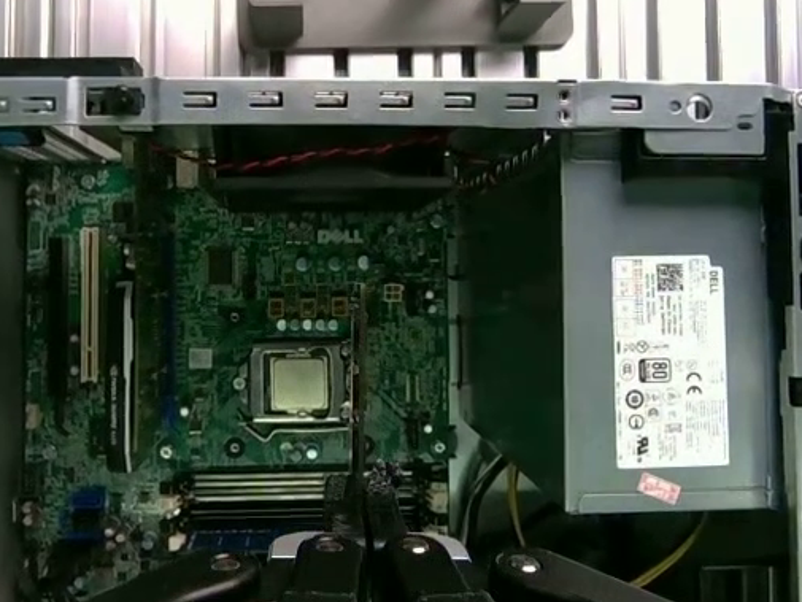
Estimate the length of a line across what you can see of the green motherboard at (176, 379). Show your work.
True size ≈ 24.2 cm
Endpoints: (28, 377), (448, 383)
Size in pixels = √((448 - 28)² + (383 - 377)²) = 420 px
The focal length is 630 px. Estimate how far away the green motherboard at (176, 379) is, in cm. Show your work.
Depth = focal length · true size / size in pixels = 630 · 24.2 / 420 = 36.3 cm
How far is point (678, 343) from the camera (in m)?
0.231
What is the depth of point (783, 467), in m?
0.226
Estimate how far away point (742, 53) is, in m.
0.396
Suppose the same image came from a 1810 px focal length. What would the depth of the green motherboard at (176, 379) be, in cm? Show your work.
Depth = focal length · true size / size in pixels = 1810 · 24.2 / 420 = 104.3 cm
